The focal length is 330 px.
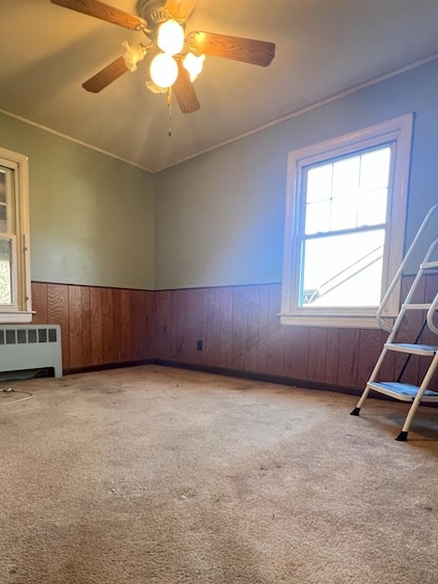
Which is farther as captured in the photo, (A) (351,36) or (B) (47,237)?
(B) (47,237)

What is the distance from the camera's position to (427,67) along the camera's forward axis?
107 inches

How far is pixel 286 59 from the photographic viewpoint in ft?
8.73

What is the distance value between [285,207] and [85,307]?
2251 millimetres

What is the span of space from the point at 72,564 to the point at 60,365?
2.69m

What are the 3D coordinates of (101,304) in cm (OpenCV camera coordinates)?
(-137, 18, 360)

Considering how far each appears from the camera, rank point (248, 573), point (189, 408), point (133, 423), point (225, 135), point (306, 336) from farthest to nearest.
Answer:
point (225, 135) → point (306, 336) → point (189, 408) → point (133, 423) → point (248, 573)

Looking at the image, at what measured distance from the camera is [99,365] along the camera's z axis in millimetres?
3459

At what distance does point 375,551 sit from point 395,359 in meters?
2.01

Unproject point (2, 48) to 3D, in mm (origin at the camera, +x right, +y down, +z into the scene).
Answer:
(-1490, -1604, 2355)

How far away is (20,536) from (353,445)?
1408mm

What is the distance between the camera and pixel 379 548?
31.1 inches

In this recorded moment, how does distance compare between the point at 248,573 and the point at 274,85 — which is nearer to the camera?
the point at 248,573

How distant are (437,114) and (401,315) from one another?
1464 mm

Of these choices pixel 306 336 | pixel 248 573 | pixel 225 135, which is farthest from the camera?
pixel 225 135

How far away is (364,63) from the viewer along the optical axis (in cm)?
276

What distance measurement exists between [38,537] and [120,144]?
3694 mm

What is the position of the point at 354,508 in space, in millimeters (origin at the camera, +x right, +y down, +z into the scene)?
(414, 681, 966)

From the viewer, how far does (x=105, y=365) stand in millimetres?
3524

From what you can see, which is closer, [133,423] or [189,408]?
[133,423]

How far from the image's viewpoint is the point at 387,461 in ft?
4.45

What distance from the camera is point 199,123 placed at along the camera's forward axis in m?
3.37

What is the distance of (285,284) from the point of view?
10.3 ft
